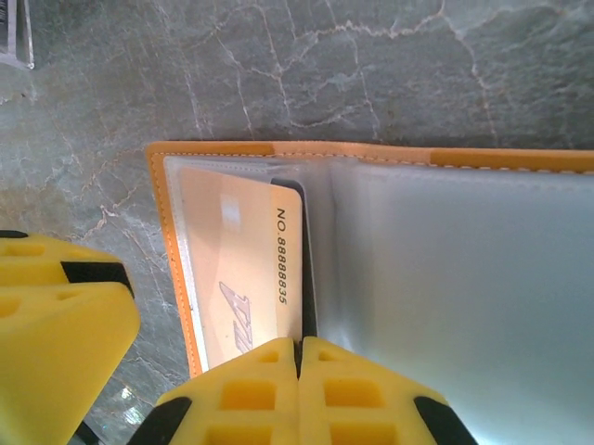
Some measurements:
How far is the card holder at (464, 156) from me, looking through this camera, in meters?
From where the picture was taken, the card holder at (464, 156) is about 0.072 m away.

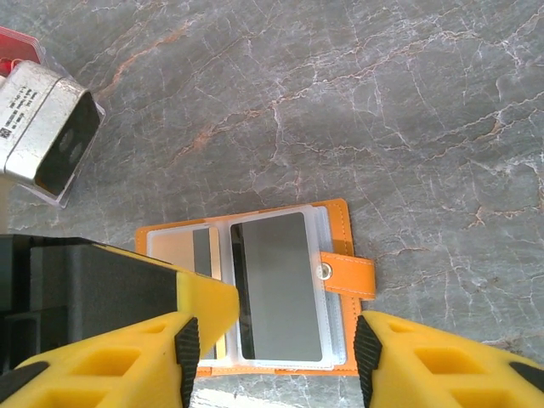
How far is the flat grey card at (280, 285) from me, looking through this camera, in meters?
From where the picture was taken, the flat grey card at (280, 285) is about 0.204 m away.

